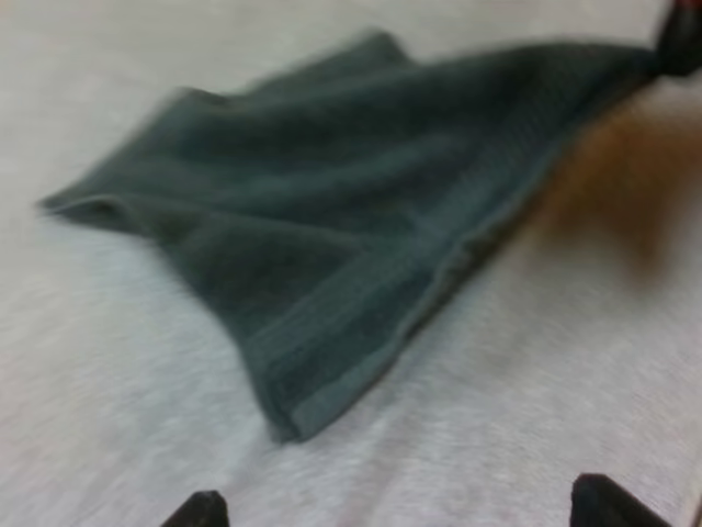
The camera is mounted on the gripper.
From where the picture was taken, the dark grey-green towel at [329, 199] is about 38.3 centimeters away.
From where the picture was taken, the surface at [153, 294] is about 38.4 centimeters away.
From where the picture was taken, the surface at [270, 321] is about 36.4 centimeters away.
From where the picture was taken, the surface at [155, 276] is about 38.8 centimeters away.
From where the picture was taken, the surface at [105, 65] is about 45.6 centimeters away.
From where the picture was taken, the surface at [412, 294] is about 36.2 centimeters away.
